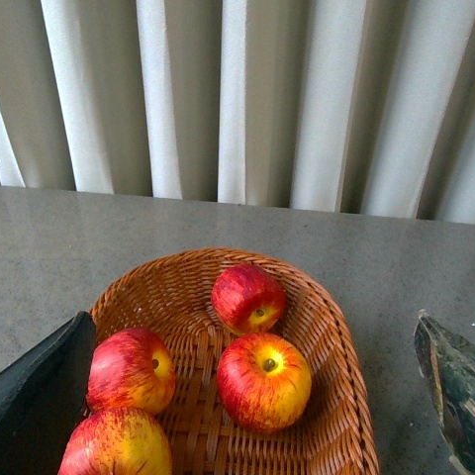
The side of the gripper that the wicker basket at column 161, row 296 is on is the left.
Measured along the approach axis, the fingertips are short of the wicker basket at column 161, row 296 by 26.5 centimeters.
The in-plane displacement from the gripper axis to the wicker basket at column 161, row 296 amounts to 6.6 centimeters left and 19.5 centimeters down.
